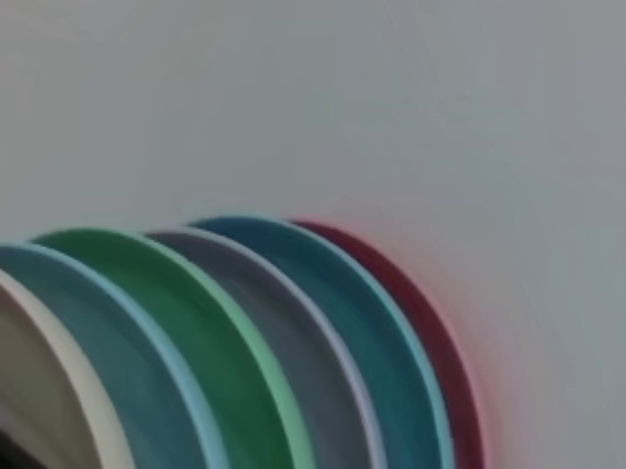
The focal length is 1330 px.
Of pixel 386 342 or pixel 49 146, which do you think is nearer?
pixel 386 342

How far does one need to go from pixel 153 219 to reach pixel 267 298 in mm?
160

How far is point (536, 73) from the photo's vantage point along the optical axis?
497 mm

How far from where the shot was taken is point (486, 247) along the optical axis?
19.86 inches

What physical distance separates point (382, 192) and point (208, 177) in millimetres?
90

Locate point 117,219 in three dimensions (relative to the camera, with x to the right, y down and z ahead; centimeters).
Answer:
(-8.8, -0.7, 61.1)

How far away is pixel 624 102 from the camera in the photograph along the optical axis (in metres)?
0.477

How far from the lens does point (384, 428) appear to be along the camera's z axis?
44.7 centimetres

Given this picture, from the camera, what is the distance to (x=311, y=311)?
1.445ft

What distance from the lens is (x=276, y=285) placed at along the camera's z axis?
449 mm

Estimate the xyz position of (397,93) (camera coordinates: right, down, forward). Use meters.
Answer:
(0.034, -0.055, 0.530)

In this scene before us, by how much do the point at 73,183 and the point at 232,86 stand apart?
100 millimetres

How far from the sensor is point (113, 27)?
0.613 meters

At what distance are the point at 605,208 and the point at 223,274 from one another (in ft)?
0.455

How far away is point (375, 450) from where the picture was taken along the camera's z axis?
0.425m

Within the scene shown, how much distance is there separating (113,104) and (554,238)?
22.7cm

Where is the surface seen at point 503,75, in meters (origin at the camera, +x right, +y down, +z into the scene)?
(0.072, -0.060, 0.504)

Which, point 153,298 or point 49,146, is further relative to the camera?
point 49,146

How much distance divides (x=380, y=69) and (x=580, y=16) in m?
0.086

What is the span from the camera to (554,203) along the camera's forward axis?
48.9cm

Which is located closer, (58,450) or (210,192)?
(58,450)
